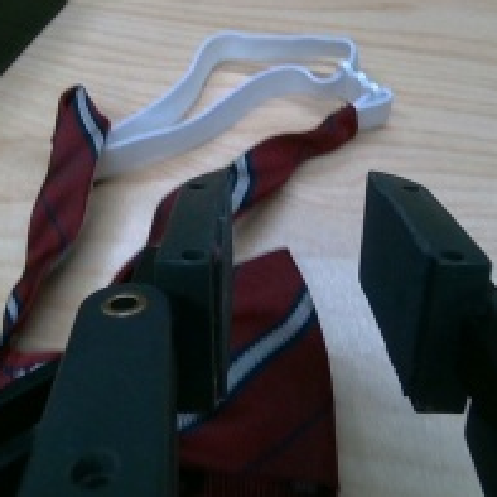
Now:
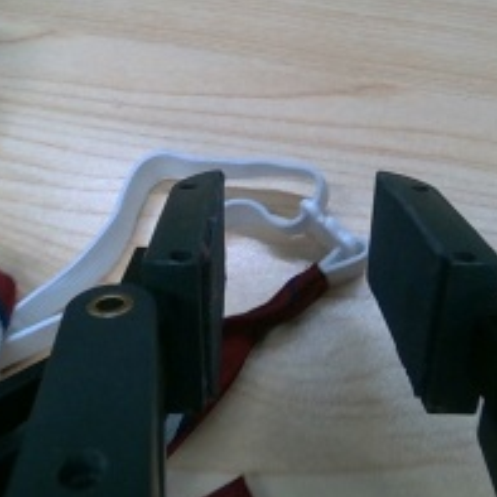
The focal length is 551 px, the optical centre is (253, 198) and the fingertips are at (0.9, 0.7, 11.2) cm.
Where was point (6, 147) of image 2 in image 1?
[95, 38]
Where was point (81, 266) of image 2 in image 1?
[159, 108]
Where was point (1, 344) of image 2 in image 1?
[102, 148]
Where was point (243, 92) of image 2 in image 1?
[289, 6]
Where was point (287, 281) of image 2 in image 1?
[328, 115]
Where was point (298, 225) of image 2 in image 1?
[336, 81]
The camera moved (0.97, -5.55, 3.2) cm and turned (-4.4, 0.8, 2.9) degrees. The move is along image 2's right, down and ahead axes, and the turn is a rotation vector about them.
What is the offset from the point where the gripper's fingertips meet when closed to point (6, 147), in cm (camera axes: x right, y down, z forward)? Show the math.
In image 1: (95, 38)
Lens distortion: small
Corrected for the turn = (95, 38) rotated by (4.4, -0.8, -2.9) degrees = (73, -1)
Disparity in y = -1 - 147 = -148 px
Pixels from centre = -1 - 198 = -199 px
Depth = (focal length × move down - pixels from centre × move ahead) / disparity = (551 × (-5.55) - (-199) × 3.2) / (-148) = (-3058.05 - (-636.8)) / (-148) = -2421.25 / (-148) = 16.4 cm
Right of the camera = (x - centre x) × depth / focal length = (6 - 253) × 16.4 / 551 = -7.4 cm
Down from the camera = (y - centre y) × depth / focal length = (147 - 198) × 16.4 / 551 = -1.5 cm
From the fingertips = (right, down, depth) - fingertips = (-7.4, -1.5, 16.4) - (0.9, 0.7, 11.2) = (-8.3, -2.2, 5.2) cm
Between the fingers? no
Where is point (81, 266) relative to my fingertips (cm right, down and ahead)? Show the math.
In image 1: (159, 108)
Lens distortion: small
Corrected for the turn = (159, 108) rotated by (4.4, -0.8, -2.9) degrees = (144, 69)
Disparity in y = 69 - 266 = -197 px
Pixels from centre = 69 - 198 = -129 px
Depth = (focal length × move down - pixels from centre × move ahead) / disparity = (551 × (-5.55) - (-129) × 3.2) / (-197) = (-3058.05 - (-412.8)) / (-197) = -2645.25 / (-197) = 13.4 cm
Right of the camera = (x - centre x) × depth / focal length = (81 - 253) × 13.4 / 551 = -4.2 cm
Down from the camera = (y - centre y) × depth / focal length = (266 - 198) × 13.4 / 551 = 1.7 cm
From the fingertips = (right, down, depth) - fingertips = (-4.2, 1.7, 13.4) - (0.9, 0.7, 11.2) = (-5.1, 1.0, 2.2) cm
Between the fingers? no
